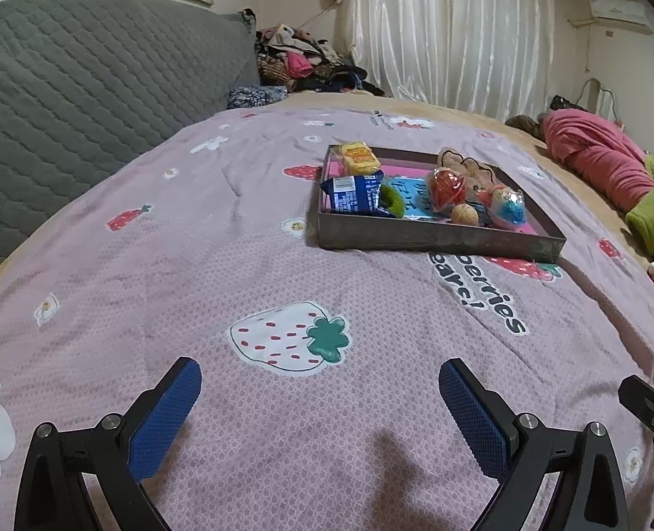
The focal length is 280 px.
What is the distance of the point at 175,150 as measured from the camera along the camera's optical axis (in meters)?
0.486

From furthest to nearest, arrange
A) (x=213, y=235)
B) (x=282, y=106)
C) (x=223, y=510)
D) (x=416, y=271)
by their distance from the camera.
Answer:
(x=282, y=106) > (x=213, y=235) > (x=416, y=271) > (x=223, y=510)

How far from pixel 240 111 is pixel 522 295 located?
90.2 centimetres

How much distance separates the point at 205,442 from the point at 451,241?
0.885 feet

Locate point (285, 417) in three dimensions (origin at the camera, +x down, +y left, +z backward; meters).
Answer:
(0.081, 0.022, -0.136)

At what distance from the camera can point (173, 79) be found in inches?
26.34

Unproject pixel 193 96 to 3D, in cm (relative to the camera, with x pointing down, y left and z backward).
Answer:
(-60.0, 46.5, -79.4)

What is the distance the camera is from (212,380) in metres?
0.150

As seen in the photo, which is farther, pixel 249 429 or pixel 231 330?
pixel 231 330

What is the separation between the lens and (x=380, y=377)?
0.160m

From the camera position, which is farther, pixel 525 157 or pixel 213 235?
pixel 525 157

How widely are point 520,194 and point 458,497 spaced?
330mm

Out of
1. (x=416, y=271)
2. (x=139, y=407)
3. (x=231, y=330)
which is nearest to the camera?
(x=139, y=407)

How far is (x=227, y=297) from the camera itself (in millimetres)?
206

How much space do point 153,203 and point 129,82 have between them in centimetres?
51.5

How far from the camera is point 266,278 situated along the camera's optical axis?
0.747ft

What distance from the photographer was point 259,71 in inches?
55.82

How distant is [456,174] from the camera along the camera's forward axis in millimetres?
311

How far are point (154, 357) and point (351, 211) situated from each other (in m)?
0.210

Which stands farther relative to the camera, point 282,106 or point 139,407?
point 282,106

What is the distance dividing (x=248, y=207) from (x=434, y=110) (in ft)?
4.039

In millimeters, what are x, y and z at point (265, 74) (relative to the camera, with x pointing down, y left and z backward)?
(-1162, 365, -1417)

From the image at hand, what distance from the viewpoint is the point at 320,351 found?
0.174 meters
